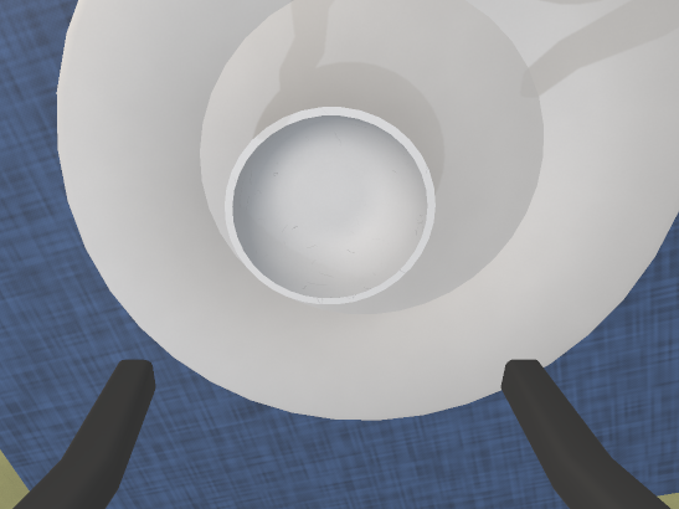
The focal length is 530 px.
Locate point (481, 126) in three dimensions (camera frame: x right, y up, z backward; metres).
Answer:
(0.057, 0.052, -0.218)

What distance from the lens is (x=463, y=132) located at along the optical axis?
0.719 feet

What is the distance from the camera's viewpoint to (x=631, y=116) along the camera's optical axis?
0.211m

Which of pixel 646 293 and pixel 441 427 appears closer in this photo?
pixel 646 293

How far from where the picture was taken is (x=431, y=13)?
19.9 centimetres

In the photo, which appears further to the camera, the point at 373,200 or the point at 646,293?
the point at 646,293

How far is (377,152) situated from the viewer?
21.2 centimetres

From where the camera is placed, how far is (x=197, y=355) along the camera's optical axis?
245 mm

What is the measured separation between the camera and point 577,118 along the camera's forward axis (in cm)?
21.5

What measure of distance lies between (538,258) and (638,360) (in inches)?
3.52

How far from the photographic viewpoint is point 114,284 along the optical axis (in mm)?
226

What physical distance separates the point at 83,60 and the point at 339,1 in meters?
0.096

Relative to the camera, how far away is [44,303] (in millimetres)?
249

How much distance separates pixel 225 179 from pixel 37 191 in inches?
3.33

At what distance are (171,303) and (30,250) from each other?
0.236 feet

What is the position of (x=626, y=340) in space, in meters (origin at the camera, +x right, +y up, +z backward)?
(0.141, -0.043, -0.272)

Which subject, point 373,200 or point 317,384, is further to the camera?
point 317,384

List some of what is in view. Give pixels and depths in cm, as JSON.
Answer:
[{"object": "bowl", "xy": [329, 205], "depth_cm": 22.6}, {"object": "plate", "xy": [423, 40], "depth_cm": 20.3}]
